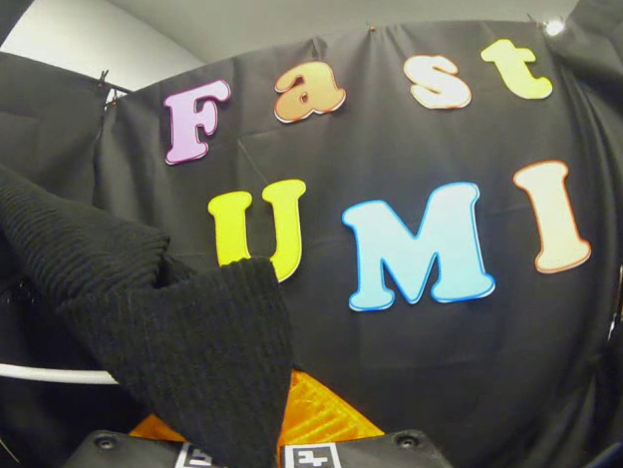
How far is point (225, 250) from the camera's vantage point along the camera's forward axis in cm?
104.7

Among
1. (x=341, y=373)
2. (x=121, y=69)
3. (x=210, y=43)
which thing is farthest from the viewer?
(x=210, y=43)

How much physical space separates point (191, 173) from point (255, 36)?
184.7cm

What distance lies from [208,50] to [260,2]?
2.584 ft

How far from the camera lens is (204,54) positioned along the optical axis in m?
2.269

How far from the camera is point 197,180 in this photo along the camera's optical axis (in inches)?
44.14

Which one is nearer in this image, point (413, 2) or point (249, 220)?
point (249, 220)

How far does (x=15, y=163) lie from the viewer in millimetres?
768

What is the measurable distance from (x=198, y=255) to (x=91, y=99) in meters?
1.030

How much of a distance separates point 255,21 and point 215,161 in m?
1.711

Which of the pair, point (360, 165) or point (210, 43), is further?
point (210, 43)

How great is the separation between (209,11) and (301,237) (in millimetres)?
2020

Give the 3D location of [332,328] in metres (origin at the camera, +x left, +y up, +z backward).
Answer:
(-0.067, -0.306, -0.881)

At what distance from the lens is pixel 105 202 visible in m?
1.180

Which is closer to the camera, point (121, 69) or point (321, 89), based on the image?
point (321, 89)

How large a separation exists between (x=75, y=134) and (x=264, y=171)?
2.987 feet

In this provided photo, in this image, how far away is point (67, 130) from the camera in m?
1.011

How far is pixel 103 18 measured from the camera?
1.174 metres

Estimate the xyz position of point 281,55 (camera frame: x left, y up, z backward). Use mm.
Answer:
(84, 755, -1025)

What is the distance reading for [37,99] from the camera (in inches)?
32.27

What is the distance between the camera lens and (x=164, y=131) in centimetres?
116.9

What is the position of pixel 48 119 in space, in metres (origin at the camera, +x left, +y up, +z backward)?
(1.058, 0.535, -0.899)

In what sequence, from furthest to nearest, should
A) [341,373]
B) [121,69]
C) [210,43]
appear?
[210,43] > [121,69] > [341,373]
